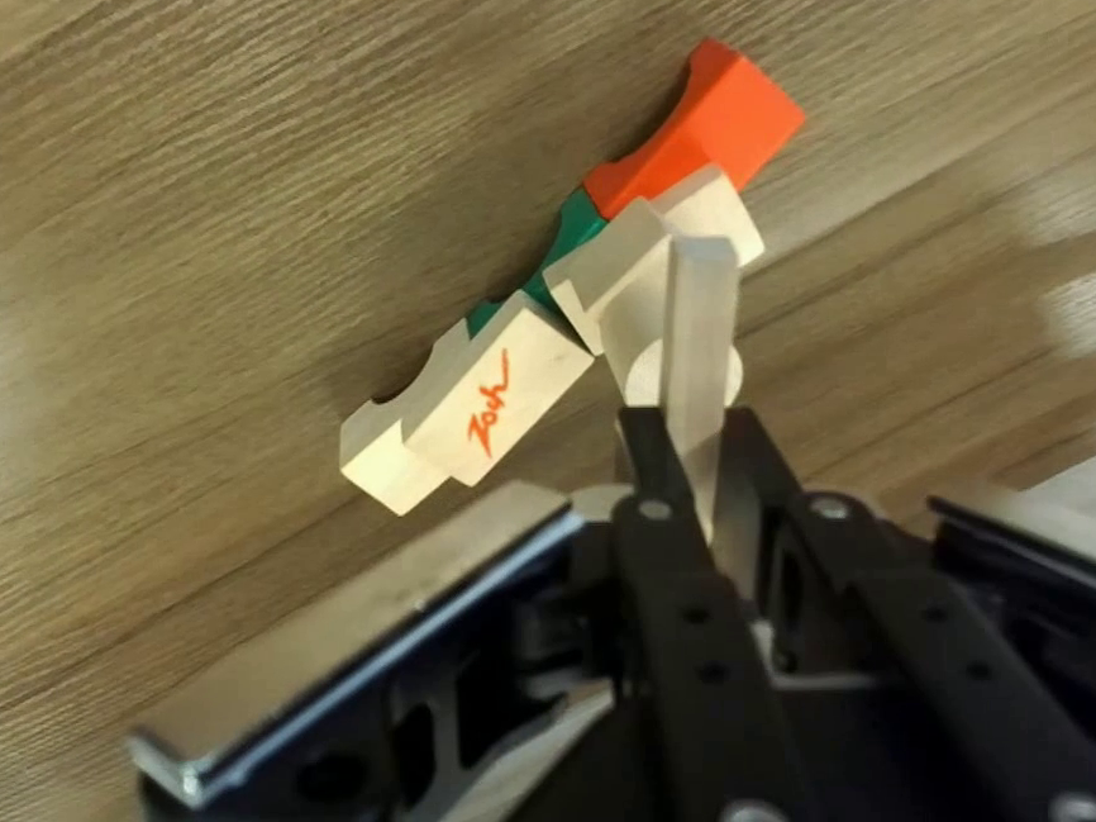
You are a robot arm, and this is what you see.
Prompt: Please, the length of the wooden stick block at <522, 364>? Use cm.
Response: 6.2

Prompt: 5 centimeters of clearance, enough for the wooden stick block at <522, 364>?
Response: Yep

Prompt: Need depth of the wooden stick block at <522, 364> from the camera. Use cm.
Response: 27.9

